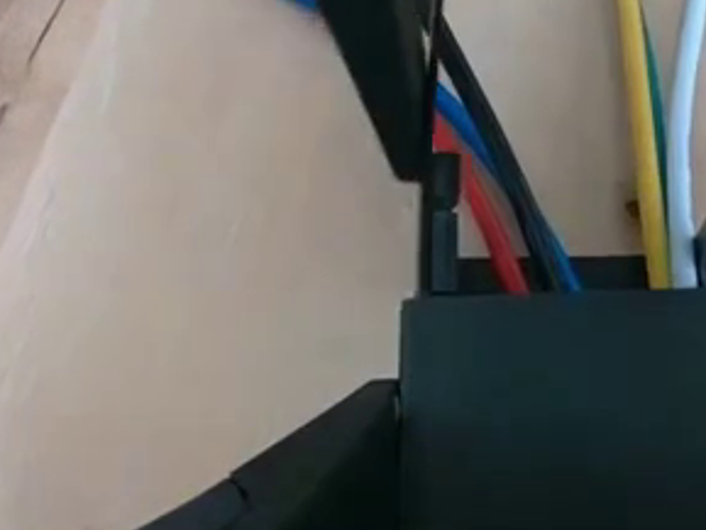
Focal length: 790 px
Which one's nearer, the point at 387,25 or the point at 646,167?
The point at 387,25 is closer.
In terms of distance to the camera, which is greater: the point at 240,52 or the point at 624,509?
The more distant is the point at 240,52.
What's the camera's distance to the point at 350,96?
Its depth is about 18.0 centimetres.
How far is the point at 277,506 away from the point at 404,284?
My estimate is 9.5 centimetres.
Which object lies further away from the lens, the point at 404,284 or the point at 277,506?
The point at 404,284.
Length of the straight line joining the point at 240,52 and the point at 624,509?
Approximately 13.7 centimetres.
